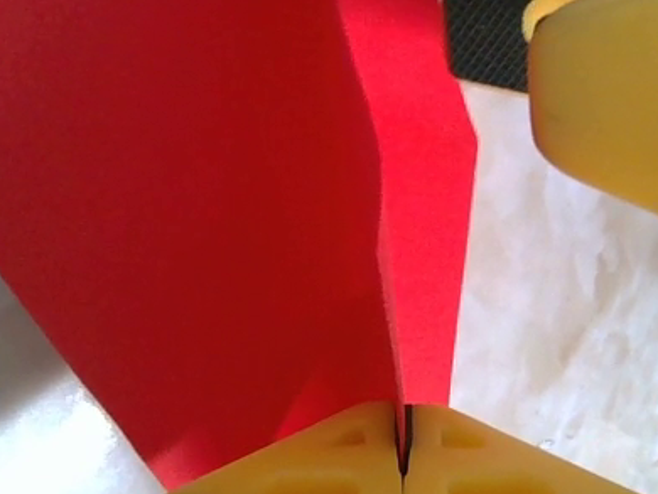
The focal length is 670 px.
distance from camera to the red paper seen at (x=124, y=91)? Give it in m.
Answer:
0.103 meters.
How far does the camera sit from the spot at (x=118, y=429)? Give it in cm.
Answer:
11.6 centimeters.
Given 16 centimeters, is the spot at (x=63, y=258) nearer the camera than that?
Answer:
Yes.
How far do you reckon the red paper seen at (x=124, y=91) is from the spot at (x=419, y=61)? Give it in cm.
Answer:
6.1 centimeters.
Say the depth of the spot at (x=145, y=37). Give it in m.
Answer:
0.104 meters.
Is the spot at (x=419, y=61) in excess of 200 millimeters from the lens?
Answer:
No.
